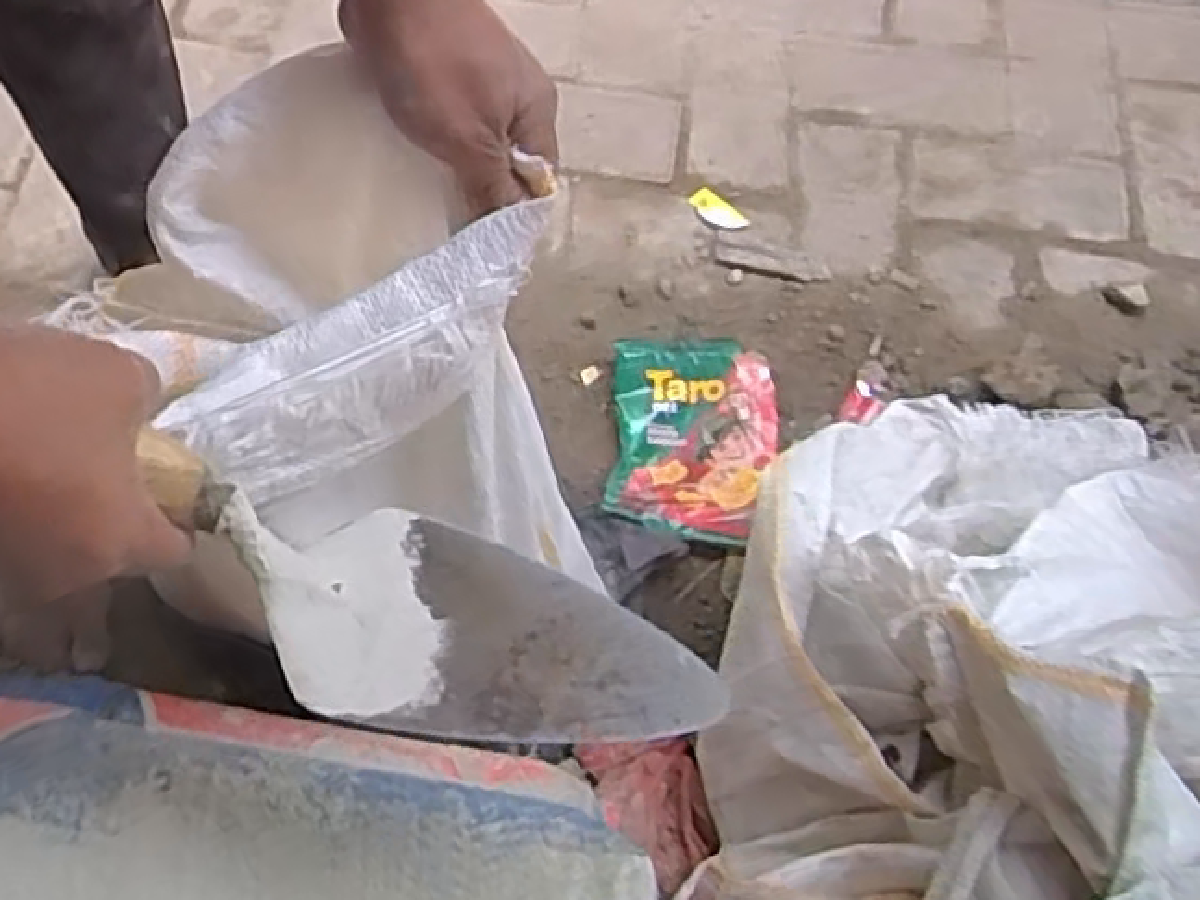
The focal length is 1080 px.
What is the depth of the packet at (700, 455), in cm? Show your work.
Edge pixels: (709, 340), (711, 544)
Real size: about 17.5 cm
Size in the image = sqrt((711 - 709)^2 + (544 - 340)^2) = 204 px
Distance from the camera = focal length * real size / size in the image = 1080 * 17.5 / 204 = 92.6 cm
